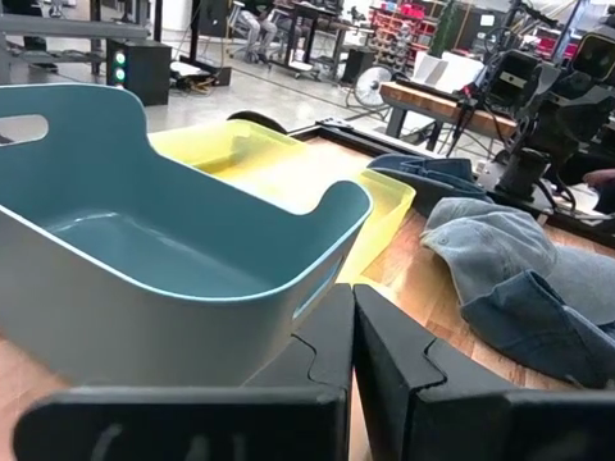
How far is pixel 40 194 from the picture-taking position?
351 mm

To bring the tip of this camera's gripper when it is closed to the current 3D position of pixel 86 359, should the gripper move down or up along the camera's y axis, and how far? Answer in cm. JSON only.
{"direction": "down", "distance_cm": 4.5}

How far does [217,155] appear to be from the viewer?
1.780 ft

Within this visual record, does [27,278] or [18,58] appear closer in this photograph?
[27,278]

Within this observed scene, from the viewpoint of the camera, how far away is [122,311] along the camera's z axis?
0.17 metres

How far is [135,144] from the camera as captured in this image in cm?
37.6

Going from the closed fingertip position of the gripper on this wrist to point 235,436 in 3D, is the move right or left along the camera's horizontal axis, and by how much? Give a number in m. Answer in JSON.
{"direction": "left", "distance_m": 0.019}

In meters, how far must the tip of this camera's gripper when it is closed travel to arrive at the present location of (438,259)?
0.40

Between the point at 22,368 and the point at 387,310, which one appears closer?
the point at 387,310

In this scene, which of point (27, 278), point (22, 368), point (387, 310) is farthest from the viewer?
point (22, 368)

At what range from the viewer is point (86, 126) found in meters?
0.36

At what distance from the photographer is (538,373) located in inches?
13.49

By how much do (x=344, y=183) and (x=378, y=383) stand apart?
230 millimetres

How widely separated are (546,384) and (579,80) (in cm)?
36.6

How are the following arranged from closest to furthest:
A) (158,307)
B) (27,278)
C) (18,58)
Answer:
(158,307) < (27,278) < (18,58)

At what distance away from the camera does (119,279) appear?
0.513 feet

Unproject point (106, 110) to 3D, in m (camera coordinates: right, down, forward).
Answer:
(-0.173, -0.104, 0.363)

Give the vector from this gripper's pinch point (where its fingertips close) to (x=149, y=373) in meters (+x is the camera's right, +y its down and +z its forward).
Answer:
(-0.083, 0.043, 0.075)

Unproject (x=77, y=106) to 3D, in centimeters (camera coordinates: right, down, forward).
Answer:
(-19.2, -10.3, 35.1)

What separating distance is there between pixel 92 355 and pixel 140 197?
216mm

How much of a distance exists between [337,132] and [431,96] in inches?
45.94

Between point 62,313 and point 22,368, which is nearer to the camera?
point 62,313

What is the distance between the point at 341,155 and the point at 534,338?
0.47 meters

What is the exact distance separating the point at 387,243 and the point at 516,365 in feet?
0.60

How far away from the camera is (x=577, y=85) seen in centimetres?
48.1

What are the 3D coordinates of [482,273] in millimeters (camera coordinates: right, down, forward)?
(163, 40, 381)

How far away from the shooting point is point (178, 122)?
335.2 centimetres
